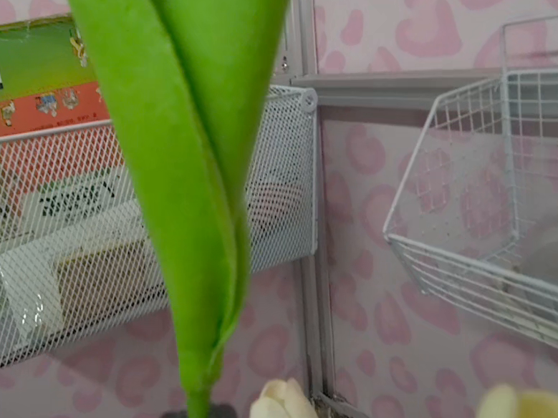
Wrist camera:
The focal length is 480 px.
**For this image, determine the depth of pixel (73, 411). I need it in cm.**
52.8 cm.

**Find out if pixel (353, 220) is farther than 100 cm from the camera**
No.

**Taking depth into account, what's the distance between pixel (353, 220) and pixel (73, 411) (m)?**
0.389 m.

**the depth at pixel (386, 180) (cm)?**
57.3 cm.

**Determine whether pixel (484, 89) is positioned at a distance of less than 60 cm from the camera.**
Yes.

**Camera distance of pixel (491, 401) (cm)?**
10.3 cm.

